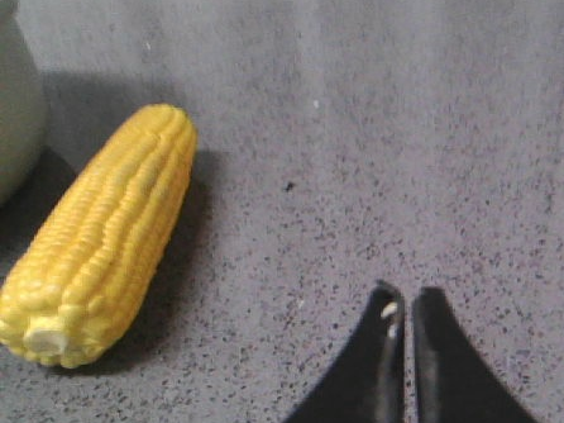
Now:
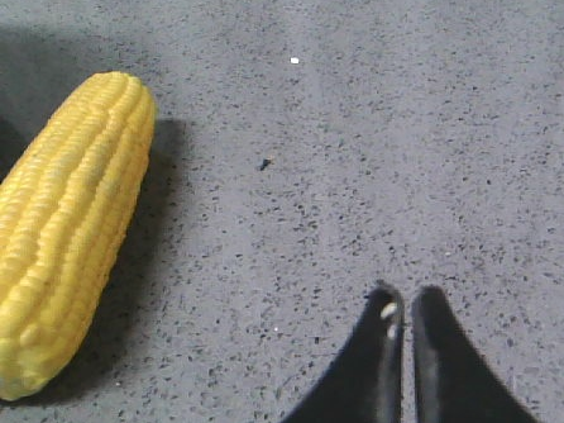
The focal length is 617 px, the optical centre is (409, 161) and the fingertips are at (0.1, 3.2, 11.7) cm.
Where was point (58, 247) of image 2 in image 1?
[119, 237]
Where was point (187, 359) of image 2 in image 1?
[222, 340]
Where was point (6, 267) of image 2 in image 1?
[78, 247]
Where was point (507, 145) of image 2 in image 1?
[504, 172]
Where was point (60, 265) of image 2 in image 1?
[120, 251]
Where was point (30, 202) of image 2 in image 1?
[97, 200]
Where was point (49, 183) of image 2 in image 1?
[112, 186]
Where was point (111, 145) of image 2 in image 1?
[162, 161]
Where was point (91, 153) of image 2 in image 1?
[146, 166]
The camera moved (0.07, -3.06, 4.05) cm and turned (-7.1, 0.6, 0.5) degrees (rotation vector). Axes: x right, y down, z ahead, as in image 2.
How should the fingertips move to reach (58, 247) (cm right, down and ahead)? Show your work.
Match in image 1: (119, 237)
Lens distortion: small
Without the rotation = (119, 237) rotated by (7.1, -0.6, -0.5) degrees = (114, 163)
Disparity in y = 163 − 247 = -84 px
Pixels from centre = 163 − 161 = 2 px
Depth = (focal length × move down − pixels from centre × move ahead) ÷ disparity = (617 × (-3.06) − 2 × 4.05) ÷ (-84) = (-1888.02 − 8.1) ÷ (-84) = -1896.12 ÷ (-84) = 22.6 cm
Right of the camera ≈ -12.7 cm
Down from the camera ≈ 3.1 cm
Offset = (right, down, depth) − fingertips = (-12.7, 3.1, 22.6) − (0.1, 3.2, 11.7) = (-12.8, -0.1, 10.9) cm
Is that point where the fingertips would close? no
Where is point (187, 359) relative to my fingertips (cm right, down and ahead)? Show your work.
Match in image 1: (222, 340)
Lens distortion: small
Without the rotation = (222, 340) rotated by (7.1, -0.6, -0.5) degrees = (221, 262)
Disparity in y = 262 − 359 = -97 px
Pixels from centre = 262 − 161 = 101 px
Depth = (focal length × move down − pixels from centre × move ahead) ÷ disparity = (617 × (-3.06) − 101 × 4.05) ÷ (-97) = (-1888.02 − 409.05) ÷ (-97) = -2297.07 ÷ (-97) = 23.7 cm
Right of the camera ≈ -8.4 cm
Down from the camera ≈ 7.5 cm
Offset = (right, down, depth) − fingertips = (-8.4, 7.5, 23.7) − (0.1, 3.2, 11.7) = (-8.5, 4.3, 12.0) cm
Is that point where the fingertips would close? no
